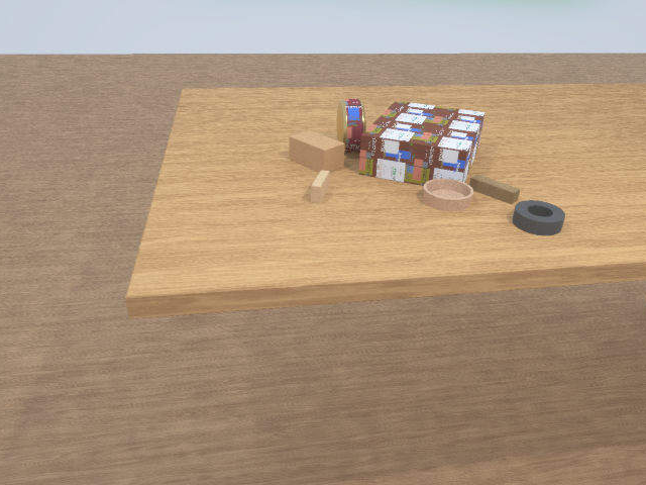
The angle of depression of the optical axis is 31 deg.
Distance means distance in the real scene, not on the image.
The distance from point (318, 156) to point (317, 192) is 10.7 cm.
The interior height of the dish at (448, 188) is 1.5 cm.
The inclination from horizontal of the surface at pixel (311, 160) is 90 deg.
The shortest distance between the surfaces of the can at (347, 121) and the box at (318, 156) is 2.1 cm.
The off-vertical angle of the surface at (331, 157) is 0 deg.
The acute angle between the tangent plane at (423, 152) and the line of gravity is 0 deg.
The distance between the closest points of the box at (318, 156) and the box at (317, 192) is 4.2 cm.
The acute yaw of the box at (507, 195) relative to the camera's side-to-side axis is 45 deg.
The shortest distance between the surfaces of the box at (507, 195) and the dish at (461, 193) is 2.4 cm.
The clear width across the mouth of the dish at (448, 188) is 6.1 cm.
